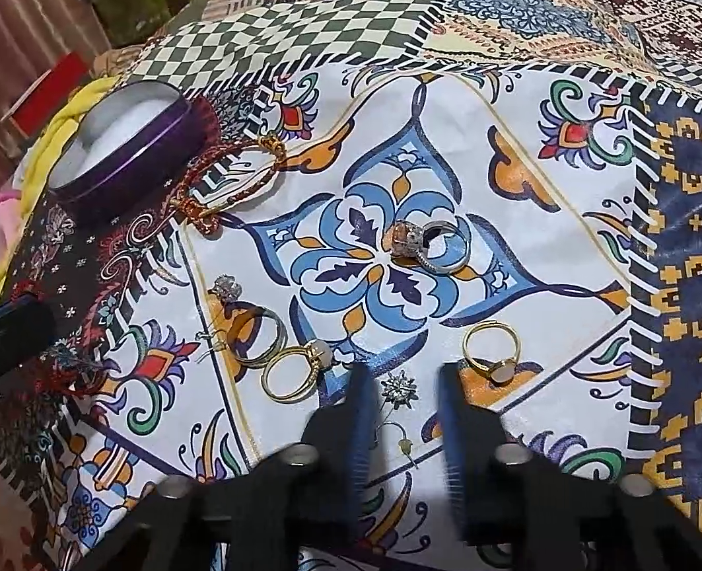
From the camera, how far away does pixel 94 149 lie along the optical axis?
217mm

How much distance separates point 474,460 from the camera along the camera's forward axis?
0.257 feet

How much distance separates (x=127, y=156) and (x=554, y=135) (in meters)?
0.208

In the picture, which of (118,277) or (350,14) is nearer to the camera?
(118,277)

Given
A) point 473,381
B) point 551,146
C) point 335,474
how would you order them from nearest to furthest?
point 335,474 → point 473,381 → point 551,146

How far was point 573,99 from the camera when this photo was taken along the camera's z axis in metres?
0.146

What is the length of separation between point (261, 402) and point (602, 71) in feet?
0.663

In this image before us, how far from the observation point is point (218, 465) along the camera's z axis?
0.390 ft

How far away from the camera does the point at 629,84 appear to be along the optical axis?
14.1 cm

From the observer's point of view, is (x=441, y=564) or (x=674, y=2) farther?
(x=674, y=2)

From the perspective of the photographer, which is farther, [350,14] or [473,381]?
[350,14]

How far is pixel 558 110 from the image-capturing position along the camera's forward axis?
0.147 meters

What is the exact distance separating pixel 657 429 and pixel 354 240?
12.8 centimetres

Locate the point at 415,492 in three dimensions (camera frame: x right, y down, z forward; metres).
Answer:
(0.017, 0.059, 0.104)

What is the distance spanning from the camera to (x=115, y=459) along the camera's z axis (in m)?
0.123

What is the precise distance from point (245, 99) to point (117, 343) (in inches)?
6.16

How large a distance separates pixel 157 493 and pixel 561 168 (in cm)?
17.1

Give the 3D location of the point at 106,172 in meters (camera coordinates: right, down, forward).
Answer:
(-0.131, -0.058, 0.183)

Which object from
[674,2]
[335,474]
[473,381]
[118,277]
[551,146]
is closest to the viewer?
[335,474]

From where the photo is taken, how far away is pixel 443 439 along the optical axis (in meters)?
0.105

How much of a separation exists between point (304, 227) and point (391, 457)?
0.324 ft

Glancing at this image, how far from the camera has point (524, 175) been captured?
0.486 feet

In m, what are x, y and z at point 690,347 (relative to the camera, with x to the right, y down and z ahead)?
(0.108, 0.021, 0.097)
